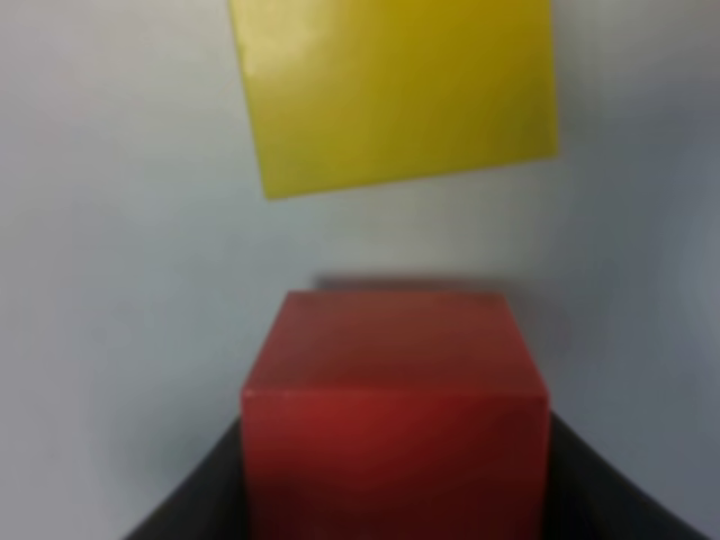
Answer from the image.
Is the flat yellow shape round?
No, it has straight edges and corners.

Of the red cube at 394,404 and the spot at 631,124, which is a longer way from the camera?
the spot at 631,124

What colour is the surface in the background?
The surface is a pale grey.

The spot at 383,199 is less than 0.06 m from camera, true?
no

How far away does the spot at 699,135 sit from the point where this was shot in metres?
0.13 m

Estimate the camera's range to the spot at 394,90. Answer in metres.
0.10 m

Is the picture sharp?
No, it's rather blurry.

